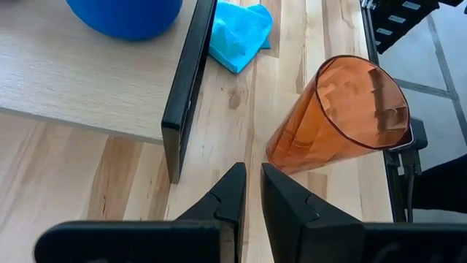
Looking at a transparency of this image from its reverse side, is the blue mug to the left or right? right
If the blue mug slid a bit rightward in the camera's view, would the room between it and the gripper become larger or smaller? smaller
